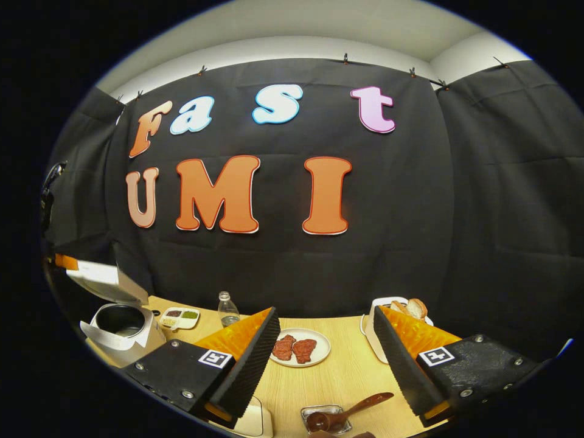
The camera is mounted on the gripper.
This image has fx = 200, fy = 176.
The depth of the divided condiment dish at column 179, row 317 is 0.58 m.
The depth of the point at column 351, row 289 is 0.67 m.
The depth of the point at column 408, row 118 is 0.62 m.
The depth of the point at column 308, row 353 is 0.42 m.
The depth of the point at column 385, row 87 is 0.61 m.
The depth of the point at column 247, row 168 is 0.65 m.
